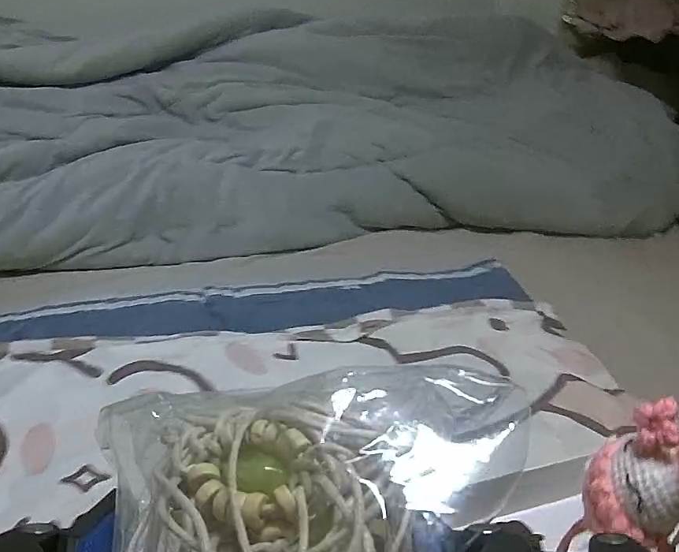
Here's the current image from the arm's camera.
What's the z-distance of point (x=374, y=269) from the camera? Use a full sentence.

In this image, the depth of point (x=374, y=269) is roughly 75.3 centimeters.

What's the z-distance of point (x=47, y=74) from the camera? Use a full sentence.

In this image, the depth of point (x=47, y=74) is roughly 80.3 centimeters.

What's the z-distance of point (x=229, y=181) from the camera? Use a full sentence.

In this image, the depth of point (x=229, y=181) is roughly 73.3 centimeters.

What's the z-distance of point (x=621, y=503) from the camera? Use a full sentence.

In this image, the depth of point (x=621, y=503) is roughly 20.3 centimeters.

